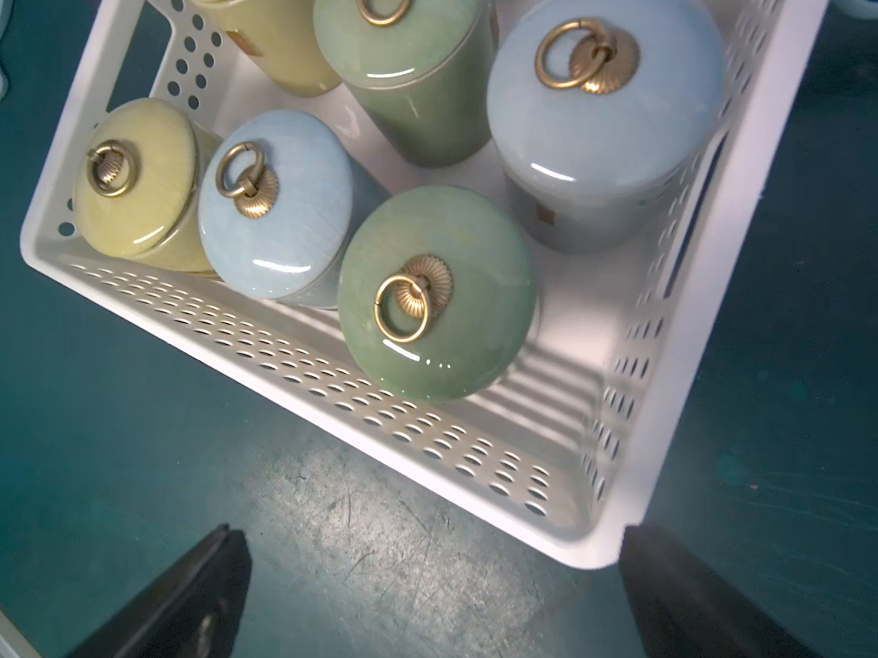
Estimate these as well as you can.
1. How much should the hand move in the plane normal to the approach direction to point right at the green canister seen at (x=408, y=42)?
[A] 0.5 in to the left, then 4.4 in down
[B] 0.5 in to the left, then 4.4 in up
[B] 0.5 in to the left, then 4.4 in up
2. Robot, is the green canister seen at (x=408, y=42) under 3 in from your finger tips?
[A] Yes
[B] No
[B] No
